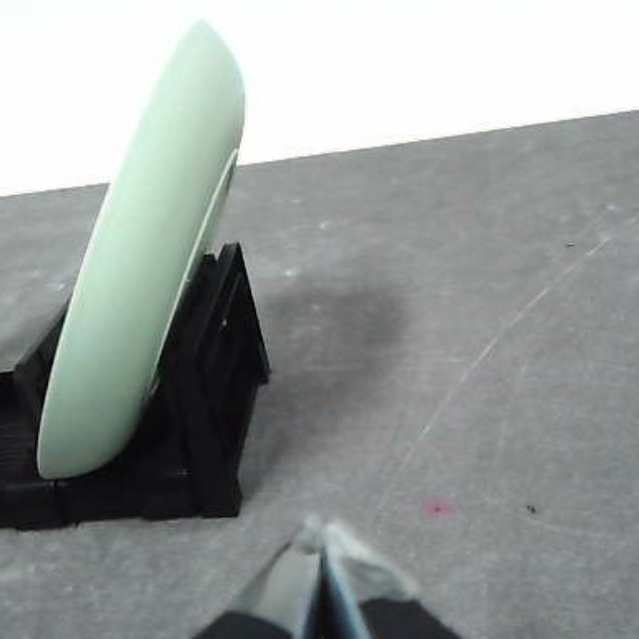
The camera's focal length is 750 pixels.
Question: Depth to the sage-green plate at (165,198), please.
A: 4.4 centimeters
B: 7.7 centimeters
C: 24.1 centimeters
D: 13.6 centimeters
Answer: C

Question: Next: overall length of the sage-green plate at (165,198).
A: 17.3 centimeters
B: 28.4 centimeters
Answer: A

